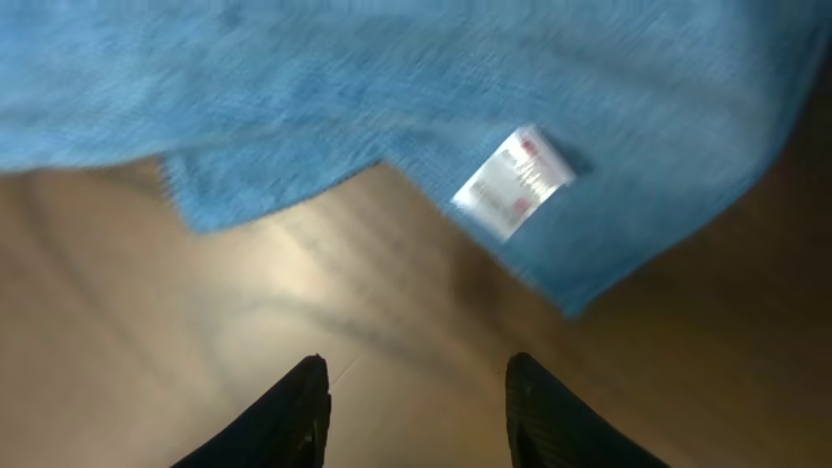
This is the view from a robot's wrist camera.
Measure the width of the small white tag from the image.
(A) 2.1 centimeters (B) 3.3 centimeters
(A)
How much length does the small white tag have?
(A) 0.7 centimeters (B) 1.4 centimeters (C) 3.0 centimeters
(C)
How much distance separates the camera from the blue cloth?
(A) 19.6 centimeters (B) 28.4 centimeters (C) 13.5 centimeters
(C)
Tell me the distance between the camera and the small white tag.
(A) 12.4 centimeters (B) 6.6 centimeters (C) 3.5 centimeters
(A)
